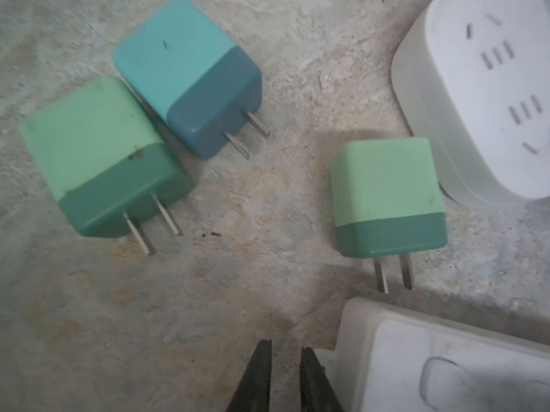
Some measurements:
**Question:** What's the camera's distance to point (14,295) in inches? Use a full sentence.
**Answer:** Seen from the camera, point (14,295) lies at a depth of 4.0 inches.

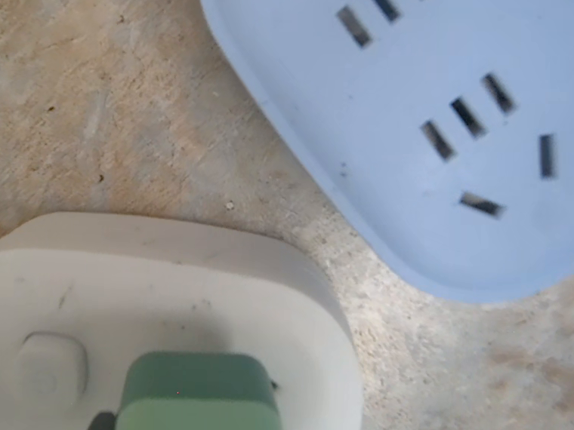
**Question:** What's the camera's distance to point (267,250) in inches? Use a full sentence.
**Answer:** Seen from the camera, point (267,250) lies at a depth of 4.9 inches.

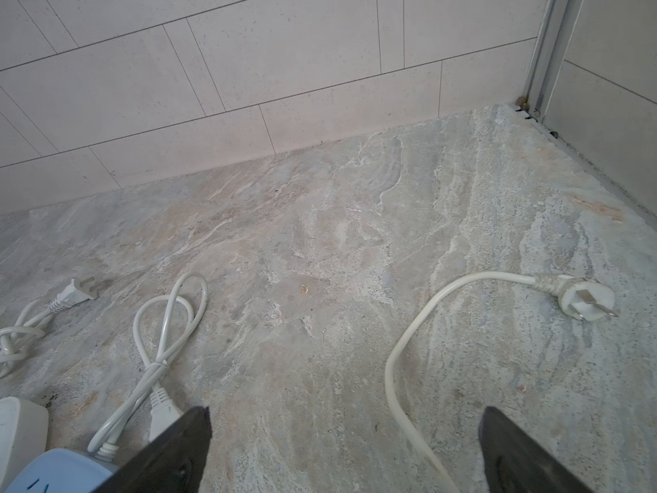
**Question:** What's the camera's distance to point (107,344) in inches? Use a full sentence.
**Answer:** Seen from the camera, point (107,344) lies at a depth of 11.9 inches.

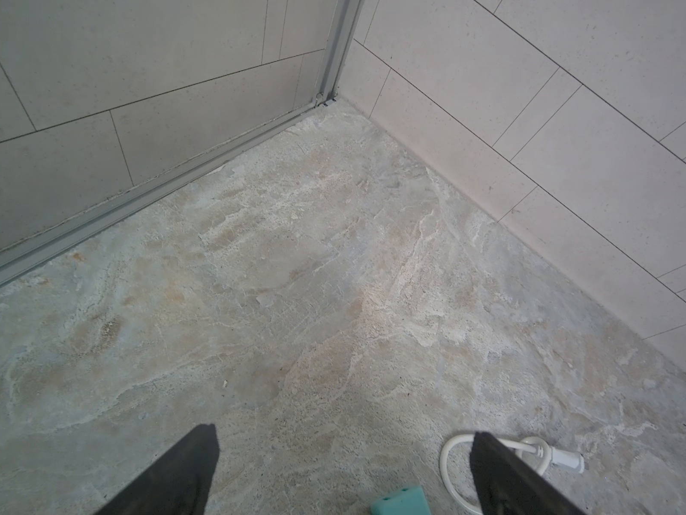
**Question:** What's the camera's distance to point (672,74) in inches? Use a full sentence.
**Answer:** Seen from the camera, point (672,74) lies at a depth of 14.0 inches.

